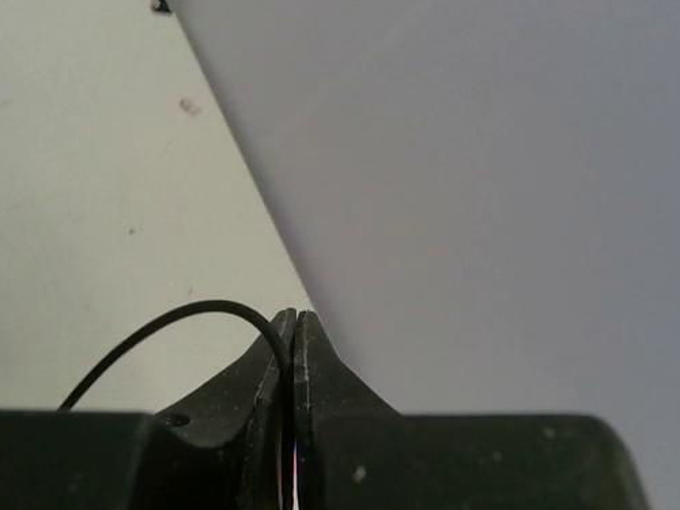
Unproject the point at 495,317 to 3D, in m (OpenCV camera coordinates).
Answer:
(0.167, 0.068, 0.580)

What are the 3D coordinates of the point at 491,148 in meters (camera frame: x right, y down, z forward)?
(0.152, -0.107, 0.544)

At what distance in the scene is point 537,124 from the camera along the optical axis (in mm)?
513

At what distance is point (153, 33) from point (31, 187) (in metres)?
0.313

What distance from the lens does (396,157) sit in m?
0.613

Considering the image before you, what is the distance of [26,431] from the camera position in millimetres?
33

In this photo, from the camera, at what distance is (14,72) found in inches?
21.89

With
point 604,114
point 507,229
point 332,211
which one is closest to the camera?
point 604,114

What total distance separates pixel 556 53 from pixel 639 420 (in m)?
0.352

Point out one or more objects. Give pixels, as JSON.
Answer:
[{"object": "thin black cord", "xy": [155, 325]}]

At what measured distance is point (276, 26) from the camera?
67.4cm

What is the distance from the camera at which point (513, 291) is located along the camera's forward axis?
1.840ft

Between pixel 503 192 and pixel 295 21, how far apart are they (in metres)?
0.332

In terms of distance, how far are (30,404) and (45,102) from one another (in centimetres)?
32.5

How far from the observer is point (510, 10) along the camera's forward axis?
505 mm

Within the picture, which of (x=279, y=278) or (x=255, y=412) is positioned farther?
(x=279, y=278)

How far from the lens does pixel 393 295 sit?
2.149 ft

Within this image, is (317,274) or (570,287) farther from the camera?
(317,274)
